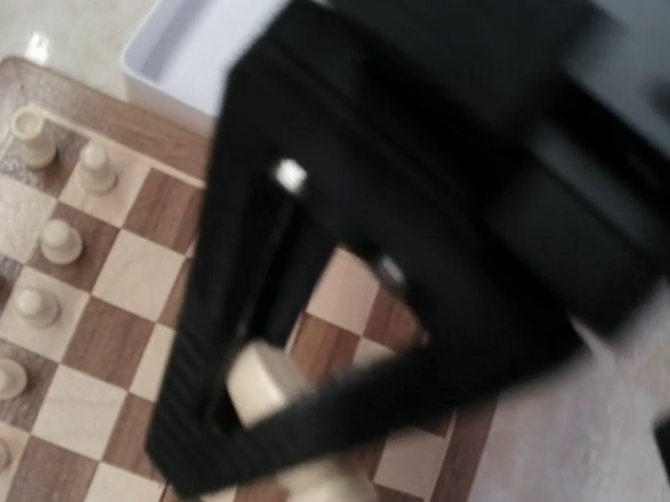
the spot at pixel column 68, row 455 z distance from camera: 20.1 centimetres
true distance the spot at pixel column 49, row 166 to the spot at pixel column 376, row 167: 19.9 centimetres
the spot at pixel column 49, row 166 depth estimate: 22.0 centimetres
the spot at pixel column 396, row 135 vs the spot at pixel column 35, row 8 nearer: the spot at pixel column 396, row 135
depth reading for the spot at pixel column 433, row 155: 6.6 centimetres
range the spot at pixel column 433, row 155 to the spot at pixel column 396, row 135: 0.5 centimetres
